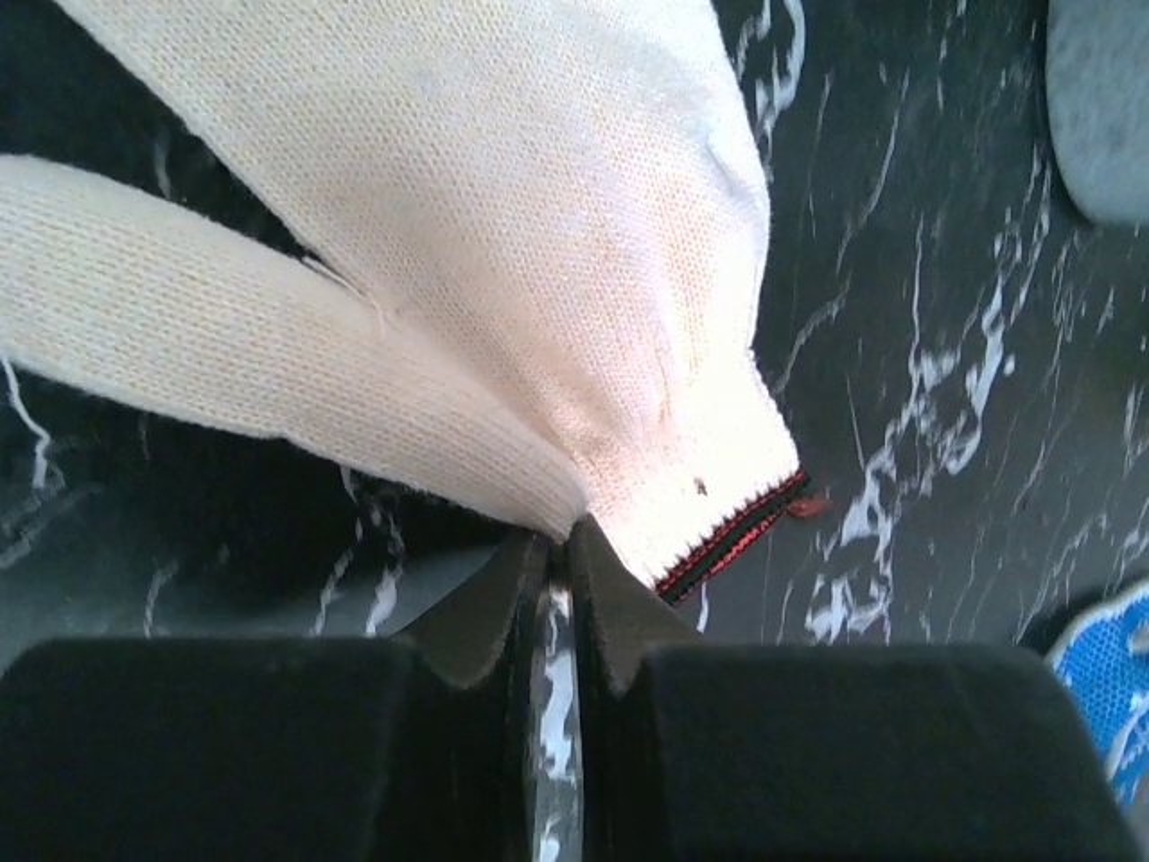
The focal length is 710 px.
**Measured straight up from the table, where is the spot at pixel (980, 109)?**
0.0 cm.

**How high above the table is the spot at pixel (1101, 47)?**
1.6 cm.

